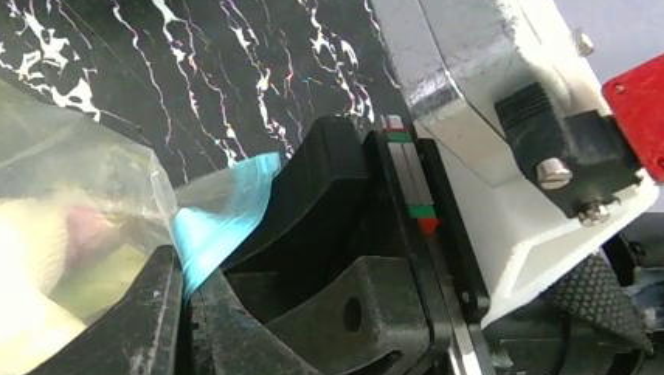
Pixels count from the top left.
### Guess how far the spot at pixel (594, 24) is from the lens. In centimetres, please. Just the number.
75

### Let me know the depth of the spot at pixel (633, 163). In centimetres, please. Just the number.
12

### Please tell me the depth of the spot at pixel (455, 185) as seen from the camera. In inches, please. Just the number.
7

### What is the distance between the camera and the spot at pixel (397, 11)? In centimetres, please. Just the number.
13

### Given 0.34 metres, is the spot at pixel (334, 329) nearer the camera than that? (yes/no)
Yes

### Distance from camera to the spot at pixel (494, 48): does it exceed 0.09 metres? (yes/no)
Yes

